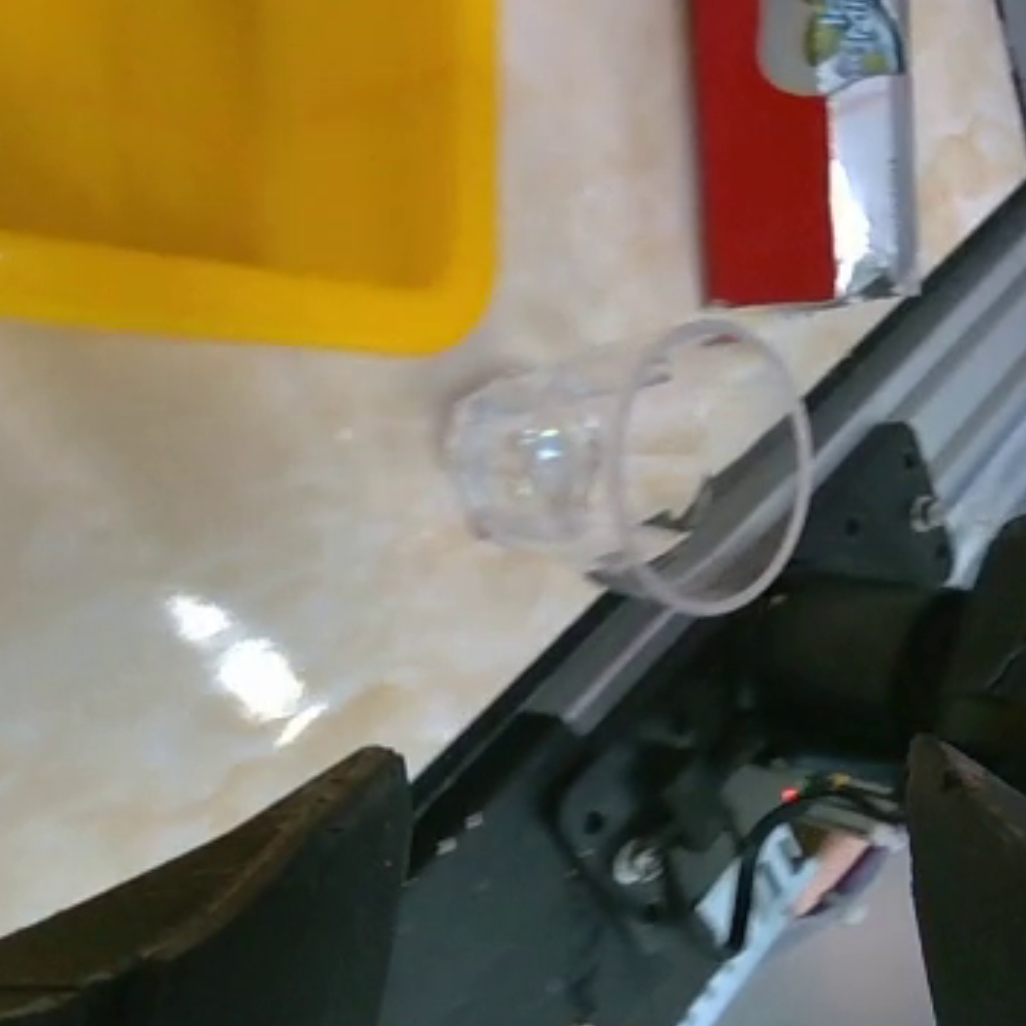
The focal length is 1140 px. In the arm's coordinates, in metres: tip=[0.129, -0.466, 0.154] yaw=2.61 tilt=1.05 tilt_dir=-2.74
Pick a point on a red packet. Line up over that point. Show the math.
Red packet: pixel (800, 7)
Going straight down, the gripper lands at: (205, 673)
Error right in the picture ≈ 0.148 m
Error up in the picture ≈ 0.168 m
Picture right, in the arm's axes = (cos(yaw), sin(yaw)) = (cos(2.61), sin(2.61)) = (-0.862, 0.507)
Picture up, in the arm's axes = (-sin(yaw), cos(yaw)) = (-0.507, -0.862)
Move = error right × picture right + error up × picture up = 0.148 × (-0.862, 0.507) + 0.168 × (-0.507, -0.862) = (-0.213, -0.070) m
Goal = tip + move = (0.129, -0.466) + (-0.213, -0.070) = (-0.084, -0.536) m
Distance to move = √((-0.213)² + (-0.070)²) = 0.224 m
Already lined up (within 0.02 m)? 0.224 ≥ 0.02, so no
